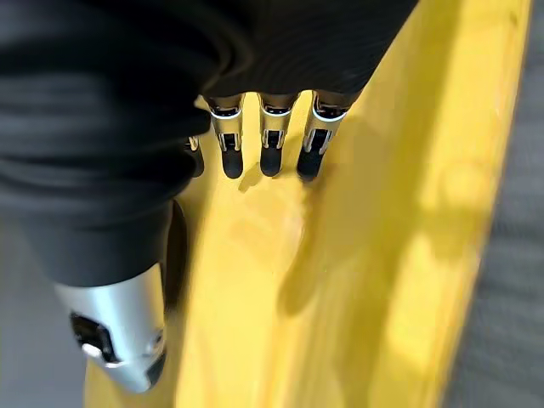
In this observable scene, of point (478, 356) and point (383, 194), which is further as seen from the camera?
point (383, 194)

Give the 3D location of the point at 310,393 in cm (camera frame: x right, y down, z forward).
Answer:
(2.6, 8.8, 13.4)

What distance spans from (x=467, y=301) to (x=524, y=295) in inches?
0.74

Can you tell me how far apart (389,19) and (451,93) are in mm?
90

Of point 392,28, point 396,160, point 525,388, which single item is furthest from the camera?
point 396,160

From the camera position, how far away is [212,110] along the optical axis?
129 mm

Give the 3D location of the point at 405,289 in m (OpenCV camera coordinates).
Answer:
(0.069, 0.034, 0.126)

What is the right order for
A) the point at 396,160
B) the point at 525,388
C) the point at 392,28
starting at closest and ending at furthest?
1. the point at 392,28
2. the point at 525,388
3. the point at 396,160

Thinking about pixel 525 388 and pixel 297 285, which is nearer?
pixel 525 388

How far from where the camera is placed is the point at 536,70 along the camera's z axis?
10.5 centimetres

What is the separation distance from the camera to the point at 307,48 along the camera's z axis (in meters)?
0.069

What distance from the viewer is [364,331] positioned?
12.8 centimetres

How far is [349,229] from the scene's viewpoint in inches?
5.67

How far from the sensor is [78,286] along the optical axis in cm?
5.6

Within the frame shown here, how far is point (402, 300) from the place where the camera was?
0.416 ft

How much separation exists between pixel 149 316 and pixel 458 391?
0.126m

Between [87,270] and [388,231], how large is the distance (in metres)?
0.127

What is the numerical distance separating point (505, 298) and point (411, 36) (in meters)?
0.127

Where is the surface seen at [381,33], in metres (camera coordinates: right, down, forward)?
(0.030, -0.045, 0.066)

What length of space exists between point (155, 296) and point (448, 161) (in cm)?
13.4

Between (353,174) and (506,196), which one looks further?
(353,174)

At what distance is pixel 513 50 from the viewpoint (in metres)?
0.108

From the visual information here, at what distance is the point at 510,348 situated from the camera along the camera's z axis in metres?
0.102
